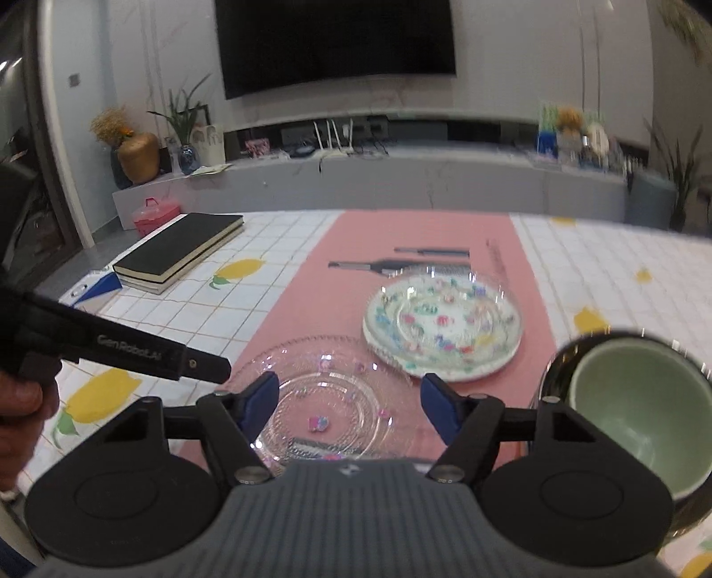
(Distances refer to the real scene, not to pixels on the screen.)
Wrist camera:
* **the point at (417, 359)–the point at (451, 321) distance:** 65 mm.
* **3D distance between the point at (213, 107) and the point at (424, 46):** 1250 mm.
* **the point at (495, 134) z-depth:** 1495 mm.
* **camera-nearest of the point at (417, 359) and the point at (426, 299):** The point at (417, 359).
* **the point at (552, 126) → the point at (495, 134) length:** 322 mm.
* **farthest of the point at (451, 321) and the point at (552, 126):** The point at (552, 126).
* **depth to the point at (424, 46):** 1175 mm.
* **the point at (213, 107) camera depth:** 1640 mm.
